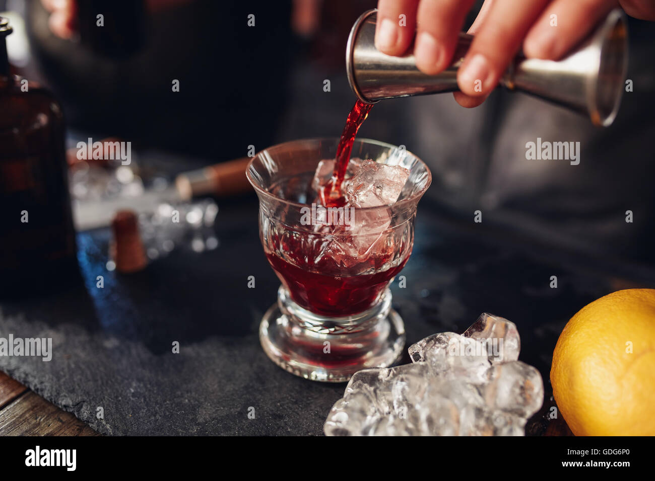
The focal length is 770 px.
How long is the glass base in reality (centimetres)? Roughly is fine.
7
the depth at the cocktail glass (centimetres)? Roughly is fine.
33
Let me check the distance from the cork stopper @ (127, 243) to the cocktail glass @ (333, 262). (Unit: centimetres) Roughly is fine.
14
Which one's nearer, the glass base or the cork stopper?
glass base
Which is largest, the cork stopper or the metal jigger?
metal jigger
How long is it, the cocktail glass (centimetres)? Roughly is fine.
11
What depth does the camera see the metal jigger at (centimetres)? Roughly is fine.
28
